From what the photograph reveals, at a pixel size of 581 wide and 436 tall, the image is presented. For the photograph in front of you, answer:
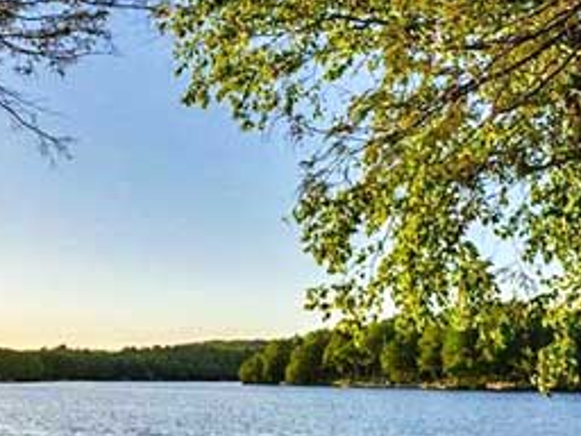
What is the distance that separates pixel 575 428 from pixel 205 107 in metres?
37.3

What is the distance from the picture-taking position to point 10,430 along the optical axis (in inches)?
1446

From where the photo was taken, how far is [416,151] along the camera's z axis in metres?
5.52

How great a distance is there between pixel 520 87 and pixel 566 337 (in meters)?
3.51

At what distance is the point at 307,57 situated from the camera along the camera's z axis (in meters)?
6.88

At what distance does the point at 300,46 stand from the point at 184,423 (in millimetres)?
37662

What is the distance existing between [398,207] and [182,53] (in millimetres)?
2311

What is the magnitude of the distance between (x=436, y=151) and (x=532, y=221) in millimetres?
2787

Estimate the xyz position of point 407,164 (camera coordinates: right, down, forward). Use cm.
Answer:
(66, -30, 567)

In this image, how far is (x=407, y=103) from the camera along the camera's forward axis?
5.27 metres

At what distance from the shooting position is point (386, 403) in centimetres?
6492

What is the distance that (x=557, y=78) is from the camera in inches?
230

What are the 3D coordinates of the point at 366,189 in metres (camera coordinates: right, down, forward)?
(0.43, -0.16, 5.68)

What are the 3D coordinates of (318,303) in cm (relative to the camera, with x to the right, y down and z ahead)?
(18, 61, 663)

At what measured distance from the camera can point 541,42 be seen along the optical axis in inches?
211

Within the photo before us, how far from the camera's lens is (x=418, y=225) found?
249 inches

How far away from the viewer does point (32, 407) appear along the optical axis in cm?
5751
